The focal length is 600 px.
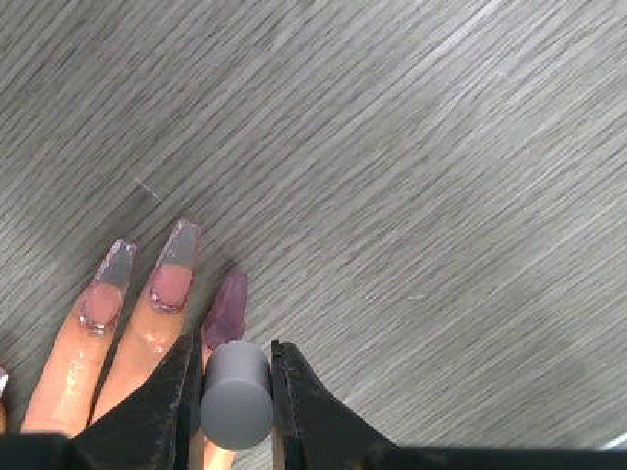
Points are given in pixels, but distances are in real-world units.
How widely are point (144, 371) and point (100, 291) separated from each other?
0.03 metres

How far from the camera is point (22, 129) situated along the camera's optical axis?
0.488 ft

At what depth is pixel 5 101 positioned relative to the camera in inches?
5.72

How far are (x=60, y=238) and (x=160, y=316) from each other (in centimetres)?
3.7

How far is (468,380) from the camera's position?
0.656 ft

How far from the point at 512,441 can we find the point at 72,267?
0.16 metres

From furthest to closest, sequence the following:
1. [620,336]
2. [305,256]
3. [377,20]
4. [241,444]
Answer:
[620,336], [305,256], [377,20], [241,444]

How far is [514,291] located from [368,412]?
2.41 inches

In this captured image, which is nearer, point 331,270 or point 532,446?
point 331,270

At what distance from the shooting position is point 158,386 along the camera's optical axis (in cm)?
10.4

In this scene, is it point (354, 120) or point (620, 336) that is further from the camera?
point (620, 336)

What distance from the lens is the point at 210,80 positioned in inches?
5.91

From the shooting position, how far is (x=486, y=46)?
0.16m

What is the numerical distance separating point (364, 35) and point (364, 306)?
0.08 meters

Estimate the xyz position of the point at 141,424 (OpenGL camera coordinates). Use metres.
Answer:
(-0.025, -0.028, -0.085)

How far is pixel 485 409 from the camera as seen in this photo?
206mm

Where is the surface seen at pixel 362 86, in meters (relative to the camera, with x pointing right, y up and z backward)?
(0.012, 0.037, -0.156)

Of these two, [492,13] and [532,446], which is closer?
[492,13]

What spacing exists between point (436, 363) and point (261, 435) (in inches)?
3.45

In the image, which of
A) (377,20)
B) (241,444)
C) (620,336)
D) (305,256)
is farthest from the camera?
(620,336)

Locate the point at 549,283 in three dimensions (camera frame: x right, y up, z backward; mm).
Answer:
(71, -15, -188)

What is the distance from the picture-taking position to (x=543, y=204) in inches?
6.93

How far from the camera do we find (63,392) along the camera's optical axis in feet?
0.51
